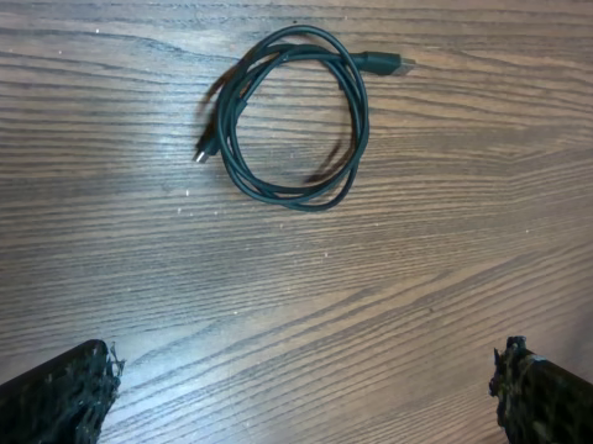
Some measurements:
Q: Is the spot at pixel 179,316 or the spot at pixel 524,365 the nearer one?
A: the spot at pixel 524,365
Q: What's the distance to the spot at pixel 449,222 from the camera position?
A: 30.3cm
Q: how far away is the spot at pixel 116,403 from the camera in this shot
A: 23.4cm
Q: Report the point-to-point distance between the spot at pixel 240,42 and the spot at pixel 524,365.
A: 20.1cm
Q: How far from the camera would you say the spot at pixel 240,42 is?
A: 21.7cm
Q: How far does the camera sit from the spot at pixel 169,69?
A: 20.7cm
